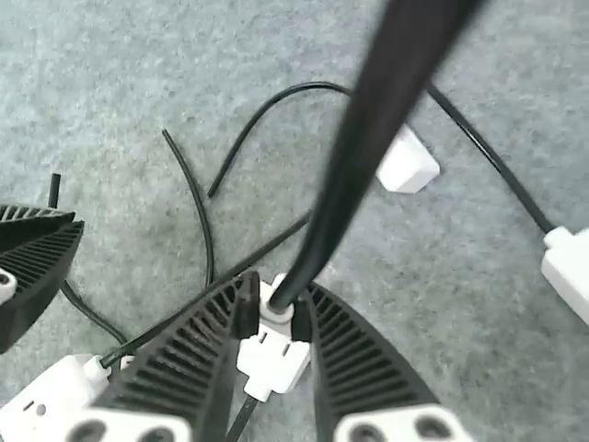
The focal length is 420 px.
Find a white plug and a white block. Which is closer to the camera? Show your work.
White plug: at (565, 262), depth ≈ 19.7 cm
White block: at (408, 166), depth ≈ 21.9 cm
Depths: 19.7 < 21.9
Answer: white plug
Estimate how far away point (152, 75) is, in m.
0.311
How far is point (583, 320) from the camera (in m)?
0.196
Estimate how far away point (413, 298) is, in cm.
21.4
